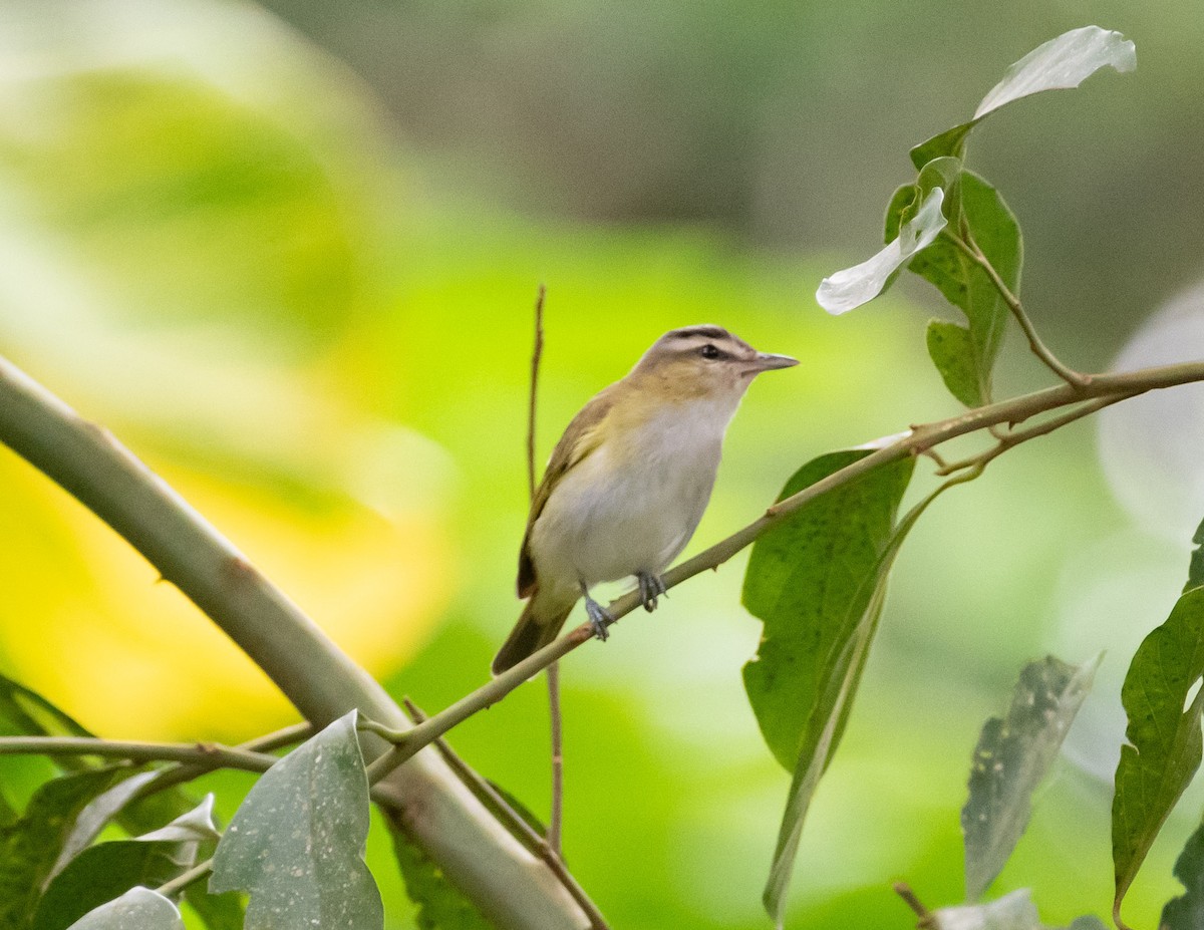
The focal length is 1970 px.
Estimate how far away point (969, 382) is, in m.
0.496
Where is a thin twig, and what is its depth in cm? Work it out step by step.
Location: (552, 669)
Edge pixels: (542, 288), (556, 852)
Size in pixels = sqrt((556 - 542)^2 + (852 - 288)^2) = 564 px
Real size ≈ 14.9 cm
Depth = focal length * real size / size in pixels = 1970 * 14.9 / 564 = 52.0 cm
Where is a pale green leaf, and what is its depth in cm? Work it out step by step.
Location: (817, 627)
Edge pixels: (766, 908), (853, 449)
Size in pixels = sqrt((853 - 766)^2 + (908 - 449)^2) = 467 px
Real size ≈ 11.8 cm
Depth = focal length * real size / size in pixels = 1970 * 11.8 / 467 = 49.8 cm
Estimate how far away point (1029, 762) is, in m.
0.467
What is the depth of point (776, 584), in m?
0.503
